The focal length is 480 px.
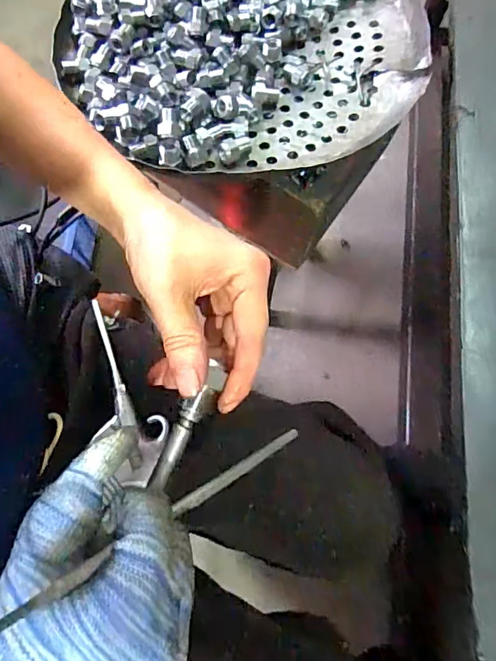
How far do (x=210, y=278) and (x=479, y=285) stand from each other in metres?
0.212

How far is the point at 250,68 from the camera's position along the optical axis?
46.1cm

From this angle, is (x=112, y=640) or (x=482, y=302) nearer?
(x=112, y=640)

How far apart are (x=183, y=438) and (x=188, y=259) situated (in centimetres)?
9.1

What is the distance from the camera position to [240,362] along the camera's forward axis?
0.261 metres

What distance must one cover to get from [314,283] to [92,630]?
82.5cm

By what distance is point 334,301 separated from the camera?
37.93 inches

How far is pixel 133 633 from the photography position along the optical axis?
208 millimetres

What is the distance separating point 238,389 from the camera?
0.866 feet

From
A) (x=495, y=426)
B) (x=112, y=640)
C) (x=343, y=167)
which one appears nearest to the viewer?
(x=112, y=640)

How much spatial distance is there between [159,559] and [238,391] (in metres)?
0.081

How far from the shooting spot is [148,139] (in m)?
0.413

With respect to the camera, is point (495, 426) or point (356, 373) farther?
point (356, 373)

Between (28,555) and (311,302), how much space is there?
0.801 meters

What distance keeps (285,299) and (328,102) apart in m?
0.538

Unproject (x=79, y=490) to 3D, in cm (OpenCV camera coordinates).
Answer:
(-7.6, 6.7, 22.8)

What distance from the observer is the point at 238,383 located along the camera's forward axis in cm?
26.3

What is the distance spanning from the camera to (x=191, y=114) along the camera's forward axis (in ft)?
1.395

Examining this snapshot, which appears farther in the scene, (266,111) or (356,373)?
(356,373)

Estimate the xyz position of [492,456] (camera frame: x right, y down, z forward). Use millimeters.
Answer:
(147, 69, 340)

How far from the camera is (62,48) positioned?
17.59 inches

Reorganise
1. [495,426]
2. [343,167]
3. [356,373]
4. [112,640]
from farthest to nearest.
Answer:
[356,373]
[343,167]
[495,426]
[112,640]

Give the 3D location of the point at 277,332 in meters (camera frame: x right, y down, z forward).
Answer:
(0.052, -0.009, 0.967)
